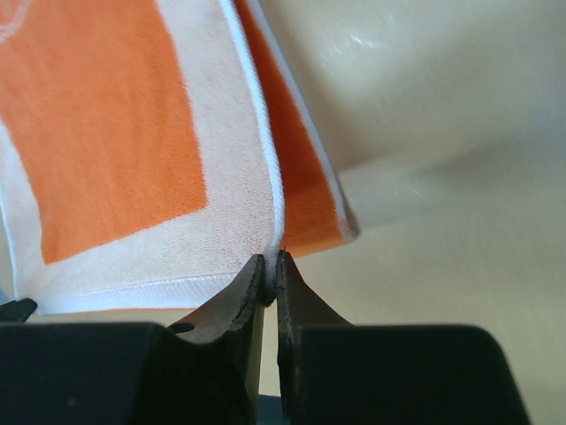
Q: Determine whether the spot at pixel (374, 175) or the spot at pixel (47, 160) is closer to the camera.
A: spot at pixel (374, 175)
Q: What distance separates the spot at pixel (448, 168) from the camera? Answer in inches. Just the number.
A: 7
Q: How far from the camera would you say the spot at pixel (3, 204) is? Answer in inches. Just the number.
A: 14
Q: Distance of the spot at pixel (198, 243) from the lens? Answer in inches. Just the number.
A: 9
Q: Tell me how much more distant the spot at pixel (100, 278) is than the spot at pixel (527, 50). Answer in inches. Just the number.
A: 6
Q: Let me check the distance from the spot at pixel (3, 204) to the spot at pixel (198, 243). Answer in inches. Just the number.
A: 11
